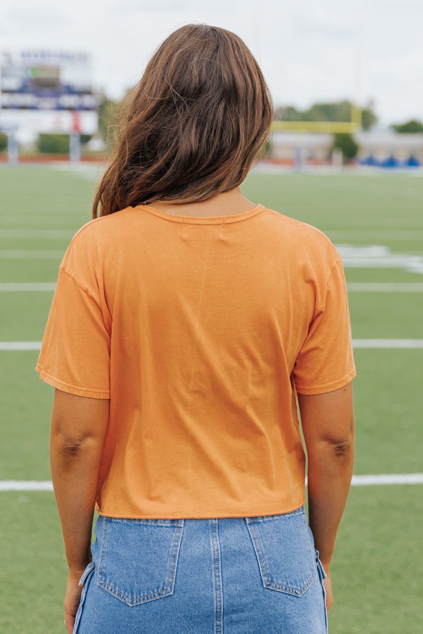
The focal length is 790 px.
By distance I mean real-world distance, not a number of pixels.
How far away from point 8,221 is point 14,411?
11.0 meters

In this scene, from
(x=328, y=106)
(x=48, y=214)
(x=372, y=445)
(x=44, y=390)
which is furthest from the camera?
(x=328, y=106)

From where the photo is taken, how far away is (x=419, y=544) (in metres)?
3.30

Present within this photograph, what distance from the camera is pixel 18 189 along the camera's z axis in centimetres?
2459

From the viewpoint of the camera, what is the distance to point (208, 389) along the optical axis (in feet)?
4.48

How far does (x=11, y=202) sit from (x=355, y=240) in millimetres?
9960

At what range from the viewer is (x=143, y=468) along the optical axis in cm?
139

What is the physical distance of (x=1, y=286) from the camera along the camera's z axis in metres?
8.65

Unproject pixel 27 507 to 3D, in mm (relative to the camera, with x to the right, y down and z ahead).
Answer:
(-820, 853, 3520)

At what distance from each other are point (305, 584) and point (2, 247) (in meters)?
10.8

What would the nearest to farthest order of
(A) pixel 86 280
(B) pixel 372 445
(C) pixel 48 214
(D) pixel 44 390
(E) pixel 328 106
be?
(A) pixel 86 280, (B) pixel 372 445, (D) pixel 44 390, (C) pixel 48 214, (E) pixel 328 106

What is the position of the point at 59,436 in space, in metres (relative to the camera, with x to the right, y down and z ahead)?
(-0.27, 0.21, 1.41)

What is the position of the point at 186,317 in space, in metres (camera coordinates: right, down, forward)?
(-0.04, 0.00, 1.33)

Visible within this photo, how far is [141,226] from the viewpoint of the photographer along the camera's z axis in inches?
52.5

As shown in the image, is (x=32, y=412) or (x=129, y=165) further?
(x=32, y=412)

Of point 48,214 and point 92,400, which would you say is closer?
point 92,400

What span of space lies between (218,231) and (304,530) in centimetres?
57

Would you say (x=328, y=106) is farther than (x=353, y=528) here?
Yes

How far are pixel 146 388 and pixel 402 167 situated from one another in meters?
76.7

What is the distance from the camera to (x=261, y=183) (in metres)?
31.4

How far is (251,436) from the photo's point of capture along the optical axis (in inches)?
55.1

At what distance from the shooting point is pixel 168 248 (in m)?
1.32

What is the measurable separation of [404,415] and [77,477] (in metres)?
3.67
